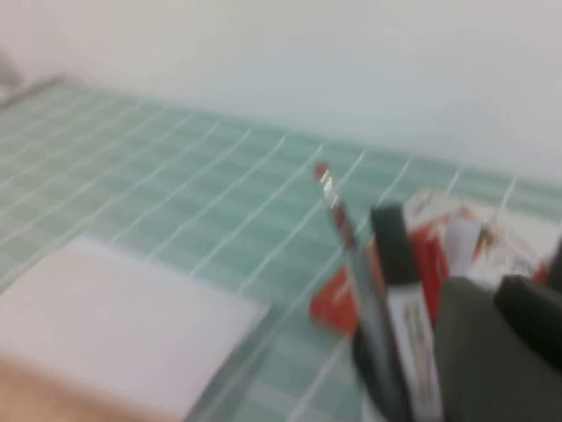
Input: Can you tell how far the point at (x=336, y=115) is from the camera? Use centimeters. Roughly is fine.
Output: Approximately 65 centimeters.
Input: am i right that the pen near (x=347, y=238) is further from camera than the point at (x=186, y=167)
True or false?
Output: False
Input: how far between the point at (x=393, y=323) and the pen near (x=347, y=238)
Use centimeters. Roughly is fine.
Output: ~5 centimeters
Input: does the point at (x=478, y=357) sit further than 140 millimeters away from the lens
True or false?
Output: False
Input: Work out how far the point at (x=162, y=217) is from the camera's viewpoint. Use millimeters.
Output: Looks like 566 millimeters.
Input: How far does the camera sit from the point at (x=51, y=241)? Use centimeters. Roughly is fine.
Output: 55 centimeters or so.
